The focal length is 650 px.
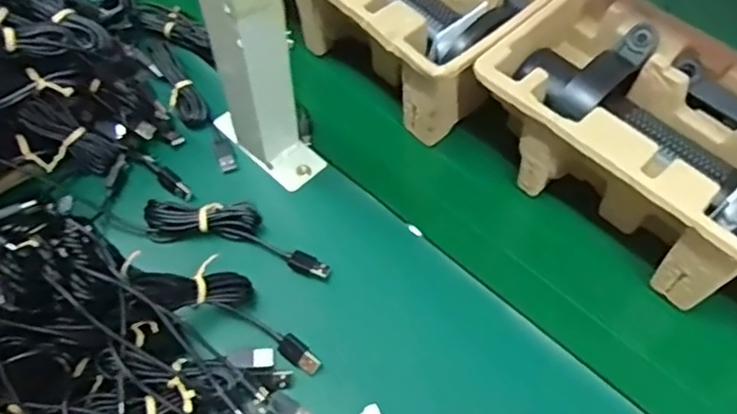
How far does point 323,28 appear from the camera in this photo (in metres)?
0.576

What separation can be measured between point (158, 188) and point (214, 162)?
49mm

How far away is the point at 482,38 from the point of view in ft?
1.538

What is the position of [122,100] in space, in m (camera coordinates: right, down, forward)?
(-0.195, -0.085, 0.514)

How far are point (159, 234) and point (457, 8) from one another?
0.297 metres

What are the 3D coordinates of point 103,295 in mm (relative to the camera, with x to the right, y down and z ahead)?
(-162, 54, 395)

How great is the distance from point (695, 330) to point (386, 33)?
1.111ft

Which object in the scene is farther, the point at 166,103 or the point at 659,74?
the point at 166,103

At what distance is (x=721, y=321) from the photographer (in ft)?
1.668

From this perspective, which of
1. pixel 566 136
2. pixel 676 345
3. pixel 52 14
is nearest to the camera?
pixel 566 136

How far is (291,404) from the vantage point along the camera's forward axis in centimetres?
42.9

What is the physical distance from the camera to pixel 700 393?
52.3cm

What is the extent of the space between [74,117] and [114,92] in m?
0.046

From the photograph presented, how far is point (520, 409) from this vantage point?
0.449 m

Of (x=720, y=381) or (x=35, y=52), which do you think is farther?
(x=720, y=381)

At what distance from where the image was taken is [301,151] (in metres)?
0.543

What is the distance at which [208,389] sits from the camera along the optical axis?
0.411 metres

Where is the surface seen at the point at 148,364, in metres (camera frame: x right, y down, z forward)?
(-0.136, 0.097, 0.399)

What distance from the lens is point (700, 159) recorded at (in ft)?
1.478

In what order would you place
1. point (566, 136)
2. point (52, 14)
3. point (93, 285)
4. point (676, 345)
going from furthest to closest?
point (676, 345) > point (52, 14) > point (566, 136) > point (93, 285)

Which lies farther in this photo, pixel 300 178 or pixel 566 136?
pixel 300 178

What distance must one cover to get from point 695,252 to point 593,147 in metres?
0.093

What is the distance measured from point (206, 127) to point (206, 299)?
17.1cm
